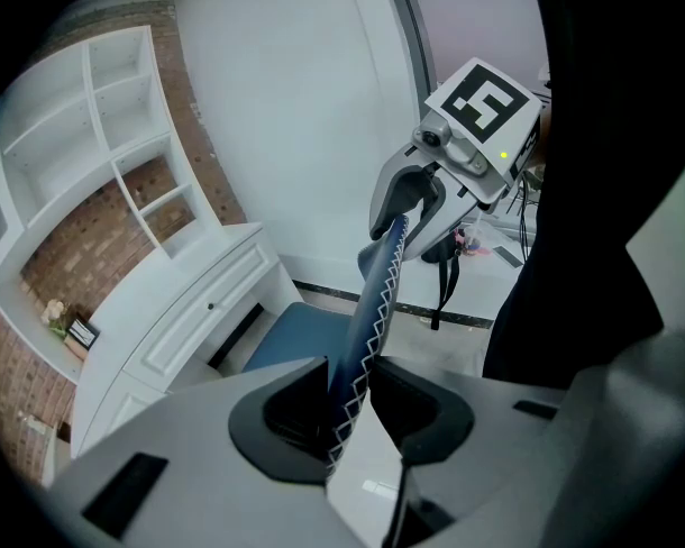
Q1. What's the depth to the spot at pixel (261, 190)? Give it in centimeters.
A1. Approximately 89.0 centimetres.

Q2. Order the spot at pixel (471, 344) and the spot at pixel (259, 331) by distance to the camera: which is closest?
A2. The spot at pixel (471, 344).

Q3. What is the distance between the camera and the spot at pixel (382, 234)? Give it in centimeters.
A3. Approximately 20.2 centimetres.

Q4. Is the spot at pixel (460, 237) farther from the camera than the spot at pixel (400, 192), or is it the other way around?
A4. The spot at pixel (460, 237).

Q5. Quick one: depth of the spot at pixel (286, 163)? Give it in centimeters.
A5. Approximately 70.1 centimetres.

